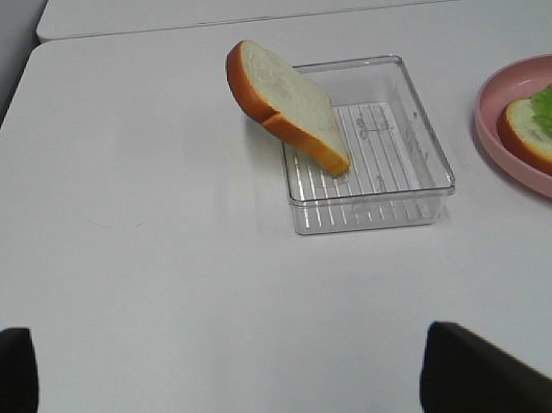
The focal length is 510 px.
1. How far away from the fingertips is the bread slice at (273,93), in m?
0.356
